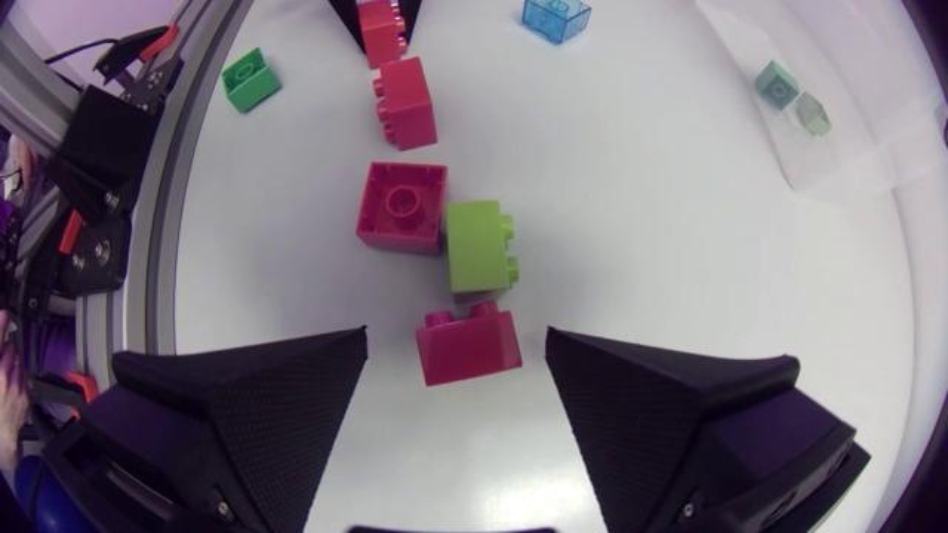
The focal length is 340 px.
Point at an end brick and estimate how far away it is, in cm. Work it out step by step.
Position in the image: (467, 344)
Edges: (419, 352), (515, 331)
Span in pixels = √((515 − 419)² + (352 − 331)²) = 98 px
Physical span ≈ 3.2 cm
Depth = focal length × physical span / span in pixels = 340 × 3.2 / 98 = 11.1 cm
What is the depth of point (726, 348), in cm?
12.9
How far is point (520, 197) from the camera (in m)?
0.151
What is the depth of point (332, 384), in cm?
8.3
